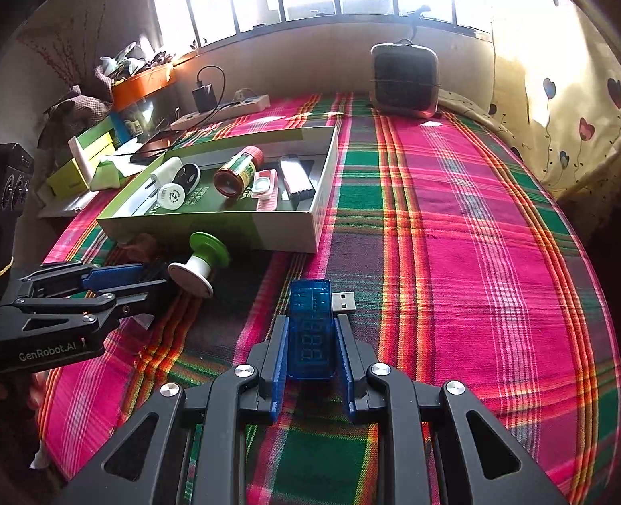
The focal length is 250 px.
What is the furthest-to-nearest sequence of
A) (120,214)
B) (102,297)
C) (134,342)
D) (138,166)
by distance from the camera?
1. (138,166)
2. (120,214)
3. (134,342)
4. (102,297)

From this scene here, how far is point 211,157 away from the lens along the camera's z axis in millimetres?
282

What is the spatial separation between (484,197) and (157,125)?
0.815 meters

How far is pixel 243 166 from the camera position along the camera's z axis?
214 millimetres

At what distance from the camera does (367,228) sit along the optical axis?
0.580 feet

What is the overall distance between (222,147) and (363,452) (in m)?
0.319

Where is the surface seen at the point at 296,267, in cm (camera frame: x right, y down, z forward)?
(-0.9, 1.0, 16.1)

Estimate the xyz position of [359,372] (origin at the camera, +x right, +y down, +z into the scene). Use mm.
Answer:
(17, 41, 76)

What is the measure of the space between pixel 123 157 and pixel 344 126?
398 mm

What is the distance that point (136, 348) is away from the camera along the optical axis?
0.426 ft

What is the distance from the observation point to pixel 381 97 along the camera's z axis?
1.139 ft

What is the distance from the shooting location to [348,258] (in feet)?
0.527

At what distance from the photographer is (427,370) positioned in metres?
0.104

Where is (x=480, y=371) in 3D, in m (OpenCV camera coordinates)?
(0.090, 0.061, 0.096)

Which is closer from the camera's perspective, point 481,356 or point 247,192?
point 481,356

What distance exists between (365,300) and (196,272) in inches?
3.90

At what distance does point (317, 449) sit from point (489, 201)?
0.777 ft

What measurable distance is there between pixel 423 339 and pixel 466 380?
3.4 cm

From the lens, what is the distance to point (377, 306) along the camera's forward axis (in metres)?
0.134

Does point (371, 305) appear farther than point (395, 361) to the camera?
Yes

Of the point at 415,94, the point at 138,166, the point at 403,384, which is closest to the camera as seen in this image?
the point at 403,384

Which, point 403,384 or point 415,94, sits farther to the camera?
point 415,94

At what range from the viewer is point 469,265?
0.142 metres
